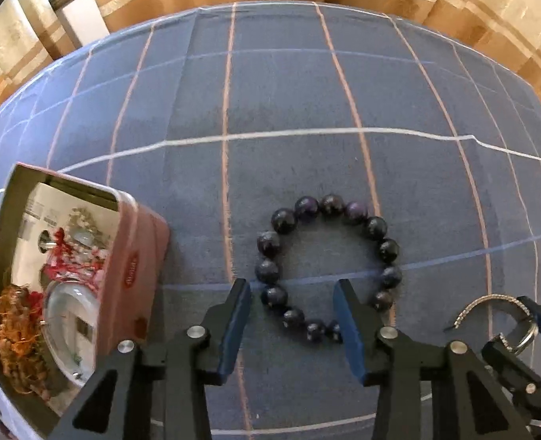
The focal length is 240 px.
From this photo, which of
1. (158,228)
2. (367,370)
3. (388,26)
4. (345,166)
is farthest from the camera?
(388,26)

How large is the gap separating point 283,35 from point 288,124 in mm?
108

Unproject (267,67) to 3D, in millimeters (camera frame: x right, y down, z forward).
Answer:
(-5, -120, 164)

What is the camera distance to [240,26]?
0.178 metres

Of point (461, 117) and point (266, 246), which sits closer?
point (266, 246)

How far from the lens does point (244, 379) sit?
0.370 ft

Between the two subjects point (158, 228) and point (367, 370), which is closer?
point (367, 370)

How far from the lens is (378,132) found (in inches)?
5.82

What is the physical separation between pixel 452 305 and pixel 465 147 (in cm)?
12.6

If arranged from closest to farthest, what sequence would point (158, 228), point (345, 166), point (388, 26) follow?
point (158, 228)
point (345, 166)
point (388, 26)

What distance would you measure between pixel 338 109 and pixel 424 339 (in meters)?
0.163

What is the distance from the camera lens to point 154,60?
0.559 feet

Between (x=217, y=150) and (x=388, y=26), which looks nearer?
(x=217, y=150)

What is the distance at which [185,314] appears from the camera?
4.83 inches

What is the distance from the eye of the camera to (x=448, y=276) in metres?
0.122

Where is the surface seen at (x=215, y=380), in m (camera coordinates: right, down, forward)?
(-0.018, 0.050, 0.063)

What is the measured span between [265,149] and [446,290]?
0.480 feet

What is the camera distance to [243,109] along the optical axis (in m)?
0.154

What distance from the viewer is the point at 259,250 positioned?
0.129 meters

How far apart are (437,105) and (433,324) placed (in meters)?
0.174

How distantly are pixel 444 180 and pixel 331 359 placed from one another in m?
0.140

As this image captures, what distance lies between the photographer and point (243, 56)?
168 mm

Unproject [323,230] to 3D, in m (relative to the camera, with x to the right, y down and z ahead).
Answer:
(0.029, 0.006, 0.133)
